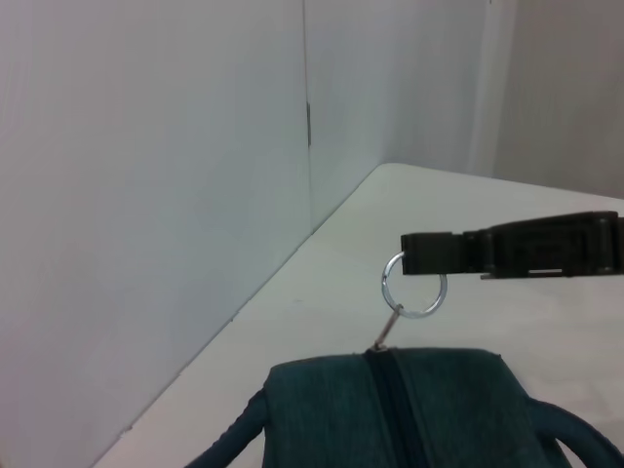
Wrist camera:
The point at [175, 76] lies at roughly 391 millimeters from the camera.
The photo places the point at [98, 303] at a depth of 376 millimeters.
Measured from the camera, the point at [136, 251] is 396 millimeters away.
The camera sees the point at [101, 80] at a depth of 337 millimeters.
Seen from the camera, the point at [228, 112] lies at a depth of 452 millimeters.
In terms of distance to the camera, between the point at [454, 126] and the point at [175, 318] the larger belongs to the point at [454, 126].
